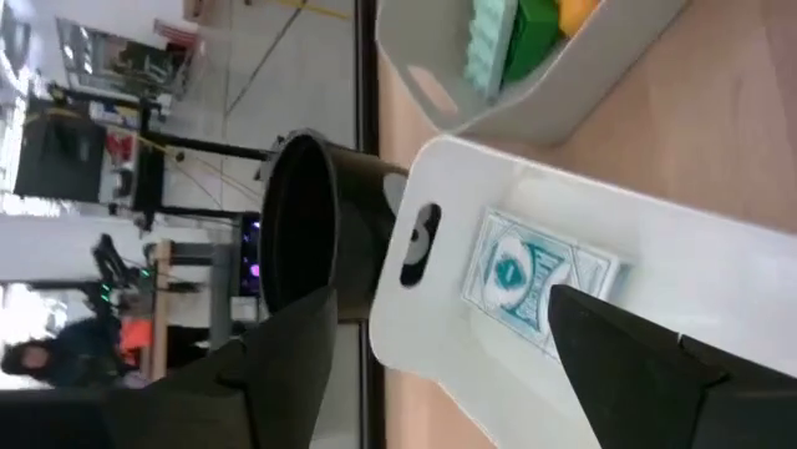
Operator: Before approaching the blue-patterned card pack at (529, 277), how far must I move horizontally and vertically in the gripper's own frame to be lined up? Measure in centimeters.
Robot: 6.7cm to the right, then 5.6cm down
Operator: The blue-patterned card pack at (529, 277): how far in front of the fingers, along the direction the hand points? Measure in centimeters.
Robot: approx. 12.4cm
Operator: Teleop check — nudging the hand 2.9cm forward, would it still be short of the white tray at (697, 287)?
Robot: yep
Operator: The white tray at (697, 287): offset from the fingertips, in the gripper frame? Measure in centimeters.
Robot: 12.6cm to the right, then 3.3cm down, then 6.8cm forward
